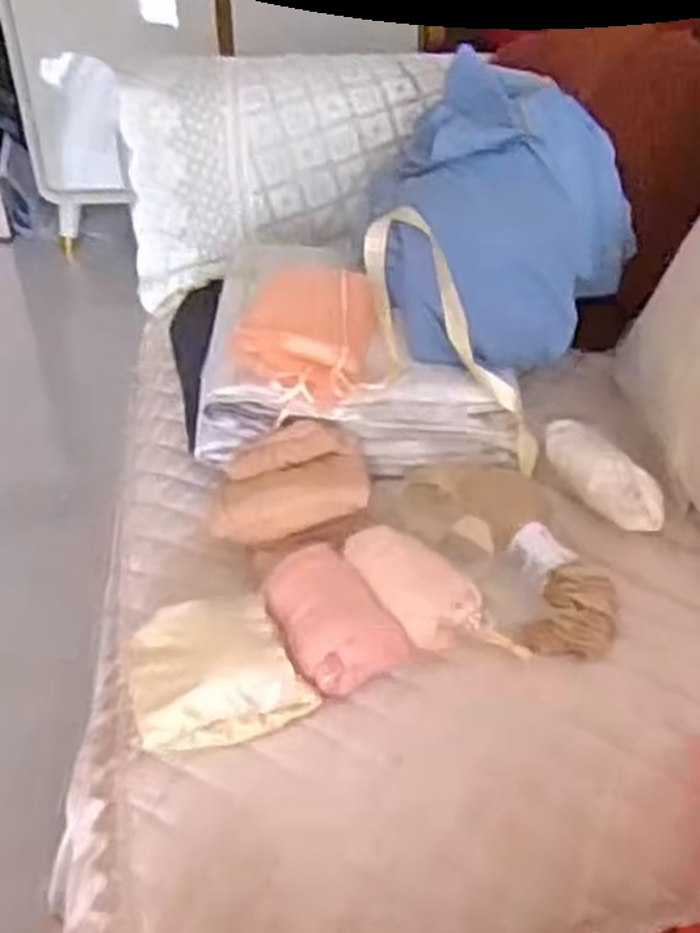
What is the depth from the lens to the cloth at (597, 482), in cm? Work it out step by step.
Edge pixels: (544, 428), (663, 526)
Actual span parallel to the image plane ≈ 12.5 cm
Span in the image = √((663 − 544)² + (526 − 428)²) = 154 px
Focal length ≈ 990 px
Distance = focal length × actual span / span in the image = 990 × 12.5 / 154 = 80.4 cm
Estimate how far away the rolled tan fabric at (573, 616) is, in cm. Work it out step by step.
Edge pixels: (519, 631), (617, 630)
Actual span parallel to the image plane ≈ 7.0 cm
Span in the image = √((617 − 519)² + (631 − 630)²) = 98 px
Distance = focal length × actual span / span in the image = 990 × 7.0 / 98 = 70.7 cm
